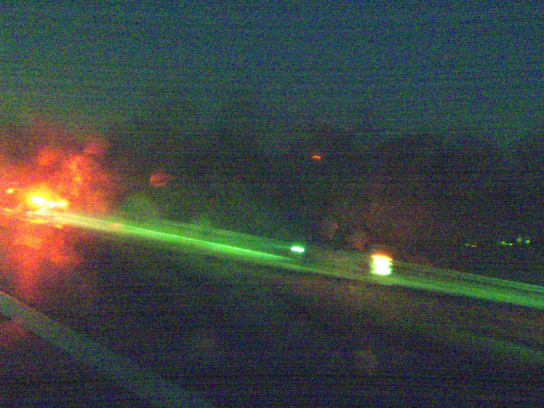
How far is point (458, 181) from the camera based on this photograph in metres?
24.4

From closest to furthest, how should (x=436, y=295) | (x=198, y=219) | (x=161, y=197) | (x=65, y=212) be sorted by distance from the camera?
1. (x=436, y=295)
2. (x=65, y=212)
3. (x=198, y=219)
4. (x=161, y=197)

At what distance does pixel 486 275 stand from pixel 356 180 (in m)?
11.8

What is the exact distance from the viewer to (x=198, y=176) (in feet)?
107

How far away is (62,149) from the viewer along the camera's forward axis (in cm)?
4498

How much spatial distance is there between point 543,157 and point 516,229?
483 centimetres

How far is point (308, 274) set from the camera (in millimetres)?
8520

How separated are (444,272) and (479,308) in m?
12.9

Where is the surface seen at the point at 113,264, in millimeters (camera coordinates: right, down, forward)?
(-3325, 1225, 7528)

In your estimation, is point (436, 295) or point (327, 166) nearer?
point (436, 295)

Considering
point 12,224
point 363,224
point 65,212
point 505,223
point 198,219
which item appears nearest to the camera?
point 12,224

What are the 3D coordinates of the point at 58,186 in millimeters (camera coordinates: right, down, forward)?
(-24843, -1891, 42162)

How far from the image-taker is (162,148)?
37547 millimetres

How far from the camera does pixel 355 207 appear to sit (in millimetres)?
26708

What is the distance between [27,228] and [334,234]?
19189 millimetres

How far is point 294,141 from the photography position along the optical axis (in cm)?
3000

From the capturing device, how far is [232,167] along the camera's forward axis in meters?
31.8

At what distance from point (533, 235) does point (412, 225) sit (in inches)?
311

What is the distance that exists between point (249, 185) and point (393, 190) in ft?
43.5

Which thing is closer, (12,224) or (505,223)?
(12,224)

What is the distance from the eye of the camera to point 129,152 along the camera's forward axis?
1626 inches

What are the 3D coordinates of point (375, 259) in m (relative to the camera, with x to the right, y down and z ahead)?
(4.38, 2.27, 14.46)

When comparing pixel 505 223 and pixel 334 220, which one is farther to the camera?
pixel 334 220
